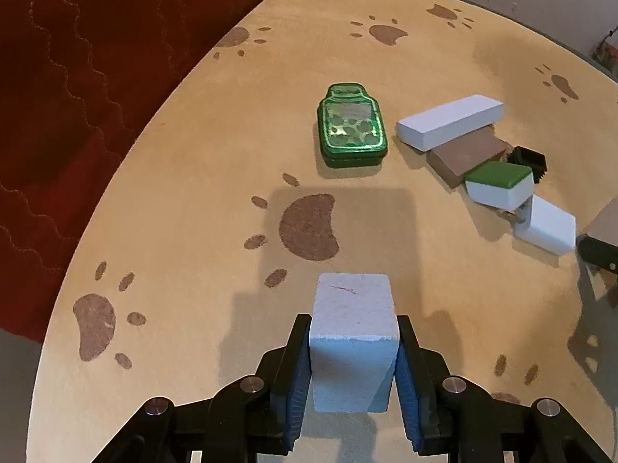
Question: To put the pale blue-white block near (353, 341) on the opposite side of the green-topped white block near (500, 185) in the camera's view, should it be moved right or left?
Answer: right

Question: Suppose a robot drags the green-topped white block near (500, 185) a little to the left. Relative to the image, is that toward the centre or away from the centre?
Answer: toward the centre

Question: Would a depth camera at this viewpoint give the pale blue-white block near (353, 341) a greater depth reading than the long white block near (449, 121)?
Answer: no

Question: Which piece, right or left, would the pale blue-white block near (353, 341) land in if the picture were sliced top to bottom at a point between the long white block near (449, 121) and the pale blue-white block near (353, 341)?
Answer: left

